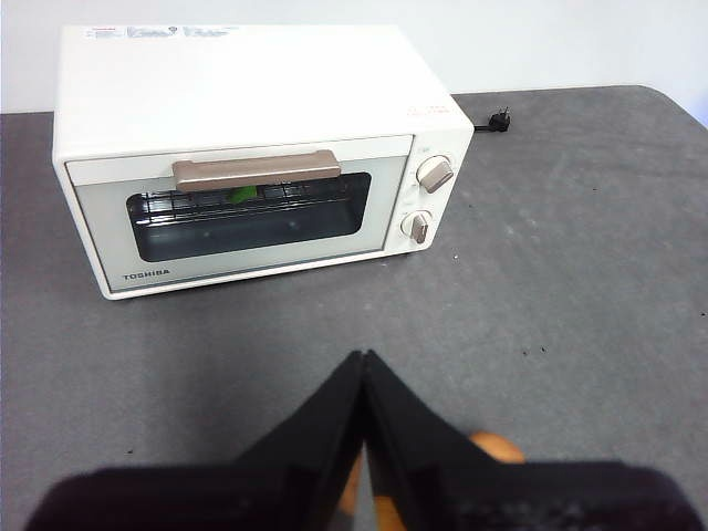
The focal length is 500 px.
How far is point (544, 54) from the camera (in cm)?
93.5
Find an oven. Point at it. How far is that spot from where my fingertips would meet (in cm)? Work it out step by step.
Where the fingertips would meet: pixel (366, 386), depth ≈ 12.3 cm
Oven: pixel (243, 83), depth ≈ 46.8 cm
Forward = object depth - fingertip depth = 46.8 - 12.3 = 34.5 cm
Right of the fingertips ≈ -11.1 cm
Down from the fingertips ≈ -19.9 cm
Straight-line distance = √(forward² + right² + down²) = √(34.5² + (-11.1)² + (-19.9)²) = 41.3 cm
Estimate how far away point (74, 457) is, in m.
0.431
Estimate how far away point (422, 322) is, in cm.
57.8
